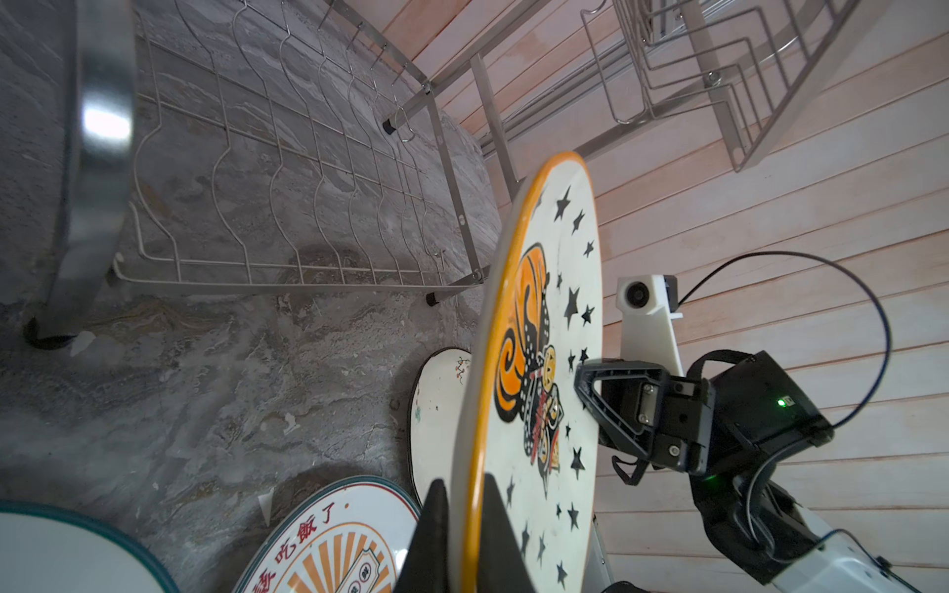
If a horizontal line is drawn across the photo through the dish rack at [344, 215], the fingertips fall below it.
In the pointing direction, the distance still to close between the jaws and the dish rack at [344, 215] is 27.3 centimeters.
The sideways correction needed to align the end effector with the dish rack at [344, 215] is 12.3 centimeters left.
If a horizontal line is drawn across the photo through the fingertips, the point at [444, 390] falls above it.
